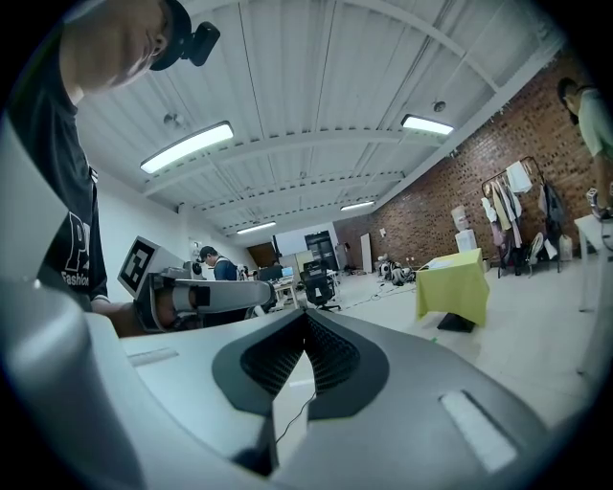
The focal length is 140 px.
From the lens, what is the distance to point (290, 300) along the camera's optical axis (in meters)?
4.125

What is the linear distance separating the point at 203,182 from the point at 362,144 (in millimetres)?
2979

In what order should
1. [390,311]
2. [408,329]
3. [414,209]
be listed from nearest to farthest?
[408,329] < [390,311] < [414,209]

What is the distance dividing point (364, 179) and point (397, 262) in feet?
10.493

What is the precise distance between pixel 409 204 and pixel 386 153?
1.816 meters

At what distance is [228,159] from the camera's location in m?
1.696

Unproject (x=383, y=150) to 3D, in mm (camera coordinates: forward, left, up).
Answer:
(2507, -1623, 1871)

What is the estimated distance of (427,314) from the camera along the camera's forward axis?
1.503m

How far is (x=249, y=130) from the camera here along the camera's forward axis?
5.116 feet

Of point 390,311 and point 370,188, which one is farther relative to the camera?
point 370,188

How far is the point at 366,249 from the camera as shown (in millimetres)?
6238

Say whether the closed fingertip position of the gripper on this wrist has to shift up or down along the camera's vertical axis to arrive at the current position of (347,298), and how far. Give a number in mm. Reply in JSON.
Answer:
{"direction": "down", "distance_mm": 1441}

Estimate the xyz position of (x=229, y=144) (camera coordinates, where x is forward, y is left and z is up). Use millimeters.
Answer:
(1670, 1058, 1339)

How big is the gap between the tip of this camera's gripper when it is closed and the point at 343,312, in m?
3.025

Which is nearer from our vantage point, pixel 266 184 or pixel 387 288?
pixel 266 184

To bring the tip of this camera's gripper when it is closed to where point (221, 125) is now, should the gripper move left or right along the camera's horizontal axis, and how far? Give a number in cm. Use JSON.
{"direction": "left", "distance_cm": 76.6}

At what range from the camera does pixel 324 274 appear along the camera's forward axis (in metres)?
2.727

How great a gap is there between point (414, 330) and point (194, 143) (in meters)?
3.167

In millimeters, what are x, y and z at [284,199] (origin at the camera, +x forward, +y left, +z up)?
(3809, 549, 1118)

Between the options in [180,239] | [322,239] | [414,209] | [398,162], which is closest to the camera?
[180,239]

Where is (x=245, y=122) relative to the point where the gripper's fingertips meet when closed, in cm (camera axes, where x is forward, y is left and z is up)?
(132.3, 73.2, 151.7)

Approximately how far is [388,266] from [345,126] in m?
4.446

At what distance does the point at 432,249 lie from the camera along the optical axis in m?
3.101

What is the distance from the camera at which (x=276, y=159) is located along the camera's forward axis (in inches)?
88.60

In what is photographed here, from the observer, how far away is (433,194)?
274.2 centimetres

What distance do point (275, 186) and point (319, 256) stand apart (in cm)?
464.5

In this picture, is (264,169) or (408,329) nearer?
(408,329)
